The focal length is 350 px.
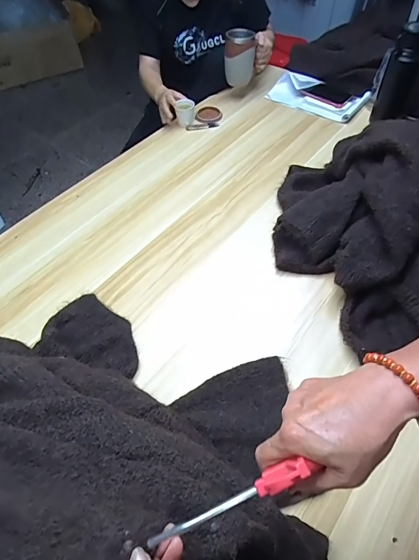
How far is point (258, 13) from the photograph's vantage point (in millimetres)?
1115

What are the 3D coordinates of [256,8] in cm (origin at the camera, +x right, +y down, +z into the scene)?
(15.0, -85.8, 109.8)

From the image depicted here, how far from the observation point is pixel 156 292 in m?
0.729

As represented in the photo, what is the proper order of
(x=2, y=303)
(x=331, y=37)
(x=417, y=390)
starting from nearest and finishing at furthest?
1. (x=417, y=390)
2. (x=2, y=303)
3. (x=331, y=37)

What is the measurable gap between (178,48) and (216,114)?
0.303 metres

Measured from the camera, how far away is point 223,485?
15.42 inches

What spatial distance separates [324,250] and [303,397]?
0.461 m

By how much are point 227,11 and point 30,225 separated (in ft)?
2.926

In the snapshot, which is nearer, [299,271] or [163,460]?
[163,460]

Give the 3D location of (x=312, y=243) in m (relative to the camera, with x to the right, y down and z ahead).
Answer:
(0.211, -0.074, 0.709)

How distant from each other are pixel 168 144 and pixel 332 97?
521mm

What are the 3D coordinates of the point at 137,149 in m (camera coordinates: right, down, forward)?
(-0.210, -0.376, 1.003)

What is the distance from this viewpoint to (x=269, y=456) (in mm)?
293

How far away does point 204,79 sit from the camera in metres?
1.239

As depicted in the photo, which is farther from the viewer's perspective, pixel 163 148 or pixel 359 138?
pixel 163 148

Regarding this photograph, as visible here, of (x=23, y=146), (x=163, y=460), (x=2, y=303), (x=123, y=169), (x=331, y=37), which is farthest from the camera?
(x=23, y=146)

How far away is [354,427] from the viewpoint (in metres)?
0.261

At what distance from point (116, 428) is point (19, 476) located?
0.106 metres

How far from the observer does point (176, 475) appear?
371 mm

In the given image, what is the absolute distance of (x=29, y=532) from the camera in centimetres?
31.2

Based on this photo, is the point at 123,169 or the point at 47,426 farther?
the point at 123,169

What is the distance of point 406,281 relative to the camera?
0.613 meters

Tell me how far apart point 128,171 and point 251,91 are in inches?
20.31
